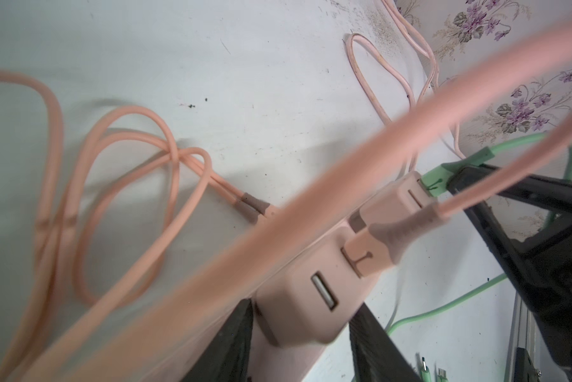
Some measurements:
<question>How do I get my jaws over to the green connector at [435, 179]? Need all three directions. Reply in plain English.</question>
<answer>8.2 centimetres to the right, 3.4 centimetres up and 5.6 centimetres forward.</answer>
